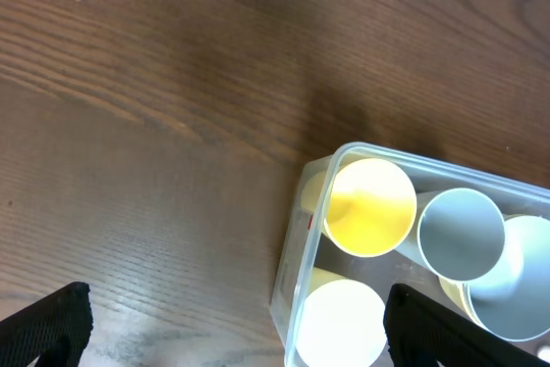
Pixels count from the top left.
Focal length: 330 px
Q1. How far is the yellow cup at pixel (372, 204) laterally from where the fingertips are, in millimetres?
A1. I'd say 127 millimetres to the right.

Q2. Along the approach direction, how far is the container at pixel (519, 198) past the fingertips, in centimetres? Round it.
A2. Approx. 17 centimetres.

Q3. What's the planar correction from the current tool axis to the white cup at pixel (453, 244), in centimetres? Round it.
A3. In the end effector's frame, pointing the fingers straight at the white cup at pixel (453, 244) calls for a shift of 20 centimetres to the right and 11 centimetres down.

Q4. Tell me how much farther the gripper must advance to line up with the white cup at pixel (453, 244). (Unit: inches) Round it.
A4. Approx. 7 inches.

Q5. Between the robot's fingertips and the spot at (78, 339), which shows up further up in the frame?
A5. The robot's fingertips are further up in the frame.

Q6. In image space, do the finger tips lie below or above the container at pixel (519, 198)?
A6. In the frame, the finger tips are below the container at pixel (519, 198).

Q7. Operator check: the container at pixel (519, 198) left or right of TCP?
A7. Right for the container at pixel (519, 198).

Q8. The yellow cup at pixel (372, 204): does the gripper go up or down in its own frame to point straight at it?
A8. It's down.

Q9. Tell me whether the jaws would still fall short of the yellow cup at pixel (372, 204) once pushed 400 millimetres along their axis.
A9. no

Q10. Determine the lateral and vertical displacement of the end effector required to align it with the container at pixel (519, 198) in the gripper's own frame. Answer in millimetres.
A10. Move 236 millimetres to the right and 57 millimetres down.

